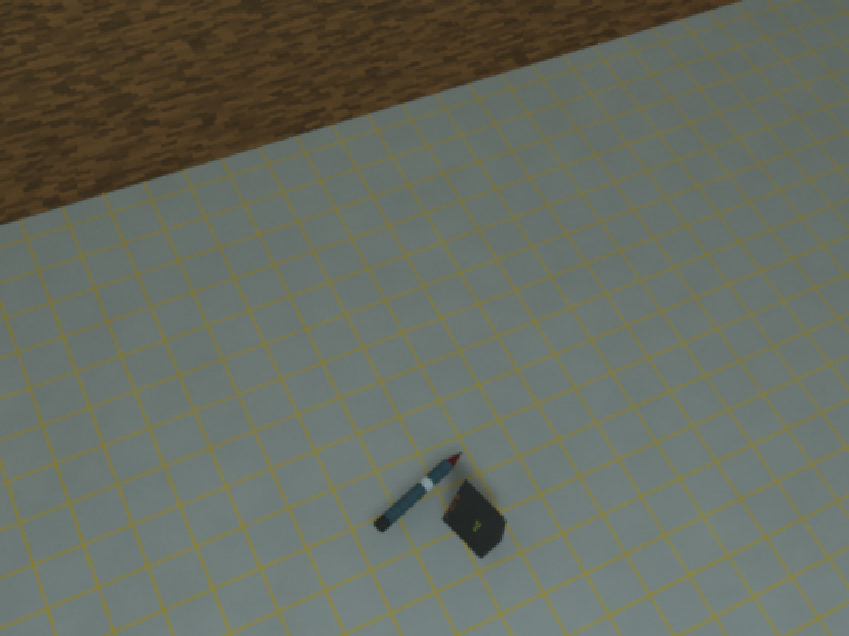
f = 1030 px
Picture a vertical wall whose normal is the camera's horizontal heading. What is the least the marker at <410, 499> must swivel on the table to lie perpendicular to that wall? Around 44°.
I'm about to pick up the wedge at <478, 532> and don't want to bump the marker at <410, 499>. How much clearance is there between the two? Around 0.025 metres.
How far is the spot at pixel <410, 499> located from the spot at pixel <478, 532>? Around 0.068 metres.
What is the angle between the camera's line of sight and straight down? Around 33°.
